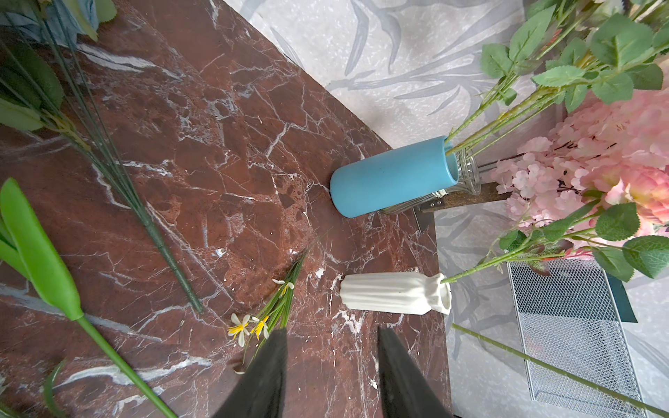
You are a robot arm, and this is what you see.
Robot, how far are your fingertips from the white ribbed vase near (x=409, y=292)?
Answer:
281 mm
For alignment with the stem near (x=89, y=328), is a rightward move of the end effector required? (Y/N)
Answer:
N
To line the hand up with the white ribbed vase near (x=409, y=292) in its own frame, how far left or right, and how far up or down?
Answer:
113 mm to the right, 171 mm down
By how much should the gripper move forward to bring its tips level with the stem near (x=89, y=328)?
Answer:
71 mm
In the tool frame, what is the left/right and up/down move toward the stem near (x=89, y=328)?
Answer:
206 mm to the left, 86 mm down
